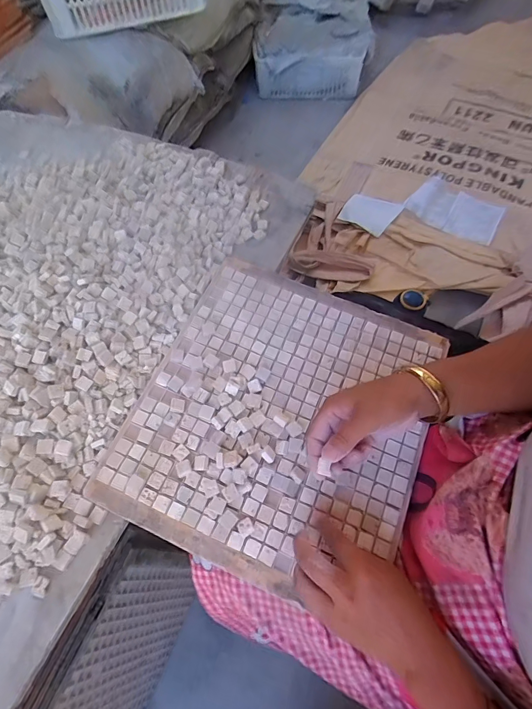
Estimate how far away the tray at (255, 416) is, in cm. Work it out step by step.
Edge pixels: (124, 420), (396, 553)
Real size ≈ 35.7 cm
Size in the image = √((396 − 124)² + (553 − 420)²) = 303 px
Focal length ≈ 370 px
Distance from the camera = focal length × real size / size in the image = 370 × 35.7 / 303 = 43.6 cm
